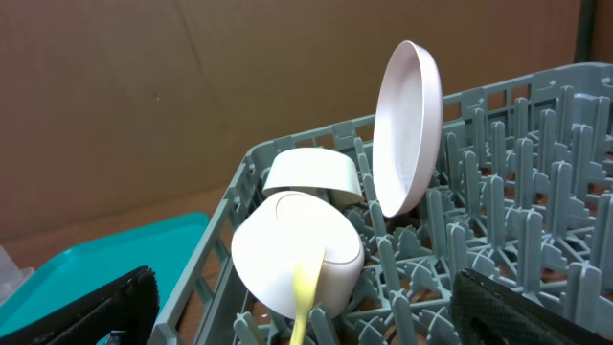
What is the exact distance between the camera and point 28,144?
2.027 ft

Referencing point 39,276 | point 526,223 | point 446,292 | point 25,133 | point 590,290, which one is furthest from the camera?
point 25,133

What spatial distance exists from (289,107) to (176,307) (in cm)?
43.6

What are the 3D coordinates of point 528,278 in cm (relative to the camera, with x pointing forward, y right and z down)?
(23.9, 17.4, 8.3)

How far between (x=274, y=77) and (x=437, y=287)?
440 mm

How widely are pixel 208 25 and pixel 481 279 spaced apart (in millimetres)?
568

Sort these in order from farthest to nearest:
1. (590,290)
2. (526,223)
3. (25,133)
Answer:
(25,133) > (526,223) > (590,290)

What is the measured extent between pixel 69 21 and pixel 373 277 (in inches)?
24.73

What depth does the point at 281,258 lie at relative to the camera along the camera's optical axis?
0.226m

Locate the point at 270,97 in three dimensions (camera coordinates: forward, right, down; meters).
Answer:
(0.586, -0.062, -0.139)

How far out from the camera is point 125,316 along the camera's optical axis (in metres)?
0.079

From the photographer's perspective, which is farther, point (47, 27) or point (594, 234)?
point (47, 27)

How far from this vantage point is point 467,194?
0.329 metres

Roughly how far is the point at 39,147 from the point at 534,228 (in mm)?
810

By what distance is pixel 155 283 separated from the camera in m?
0.095

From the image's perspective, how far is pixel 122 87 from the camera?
1.878 ft

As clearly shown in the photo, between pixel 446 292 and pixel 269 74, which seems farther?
pixel 269 74

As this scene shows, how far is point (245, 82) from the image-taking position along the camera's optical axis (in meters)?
0.573

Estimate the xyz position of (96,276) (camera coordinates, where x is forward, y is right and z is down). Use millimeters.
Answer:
(477, -321, 163)

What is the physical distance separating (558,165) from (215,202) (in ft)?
1.672

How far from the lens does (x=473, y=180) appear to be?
12.62 inches

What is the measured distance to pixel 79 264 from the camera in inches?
20.69
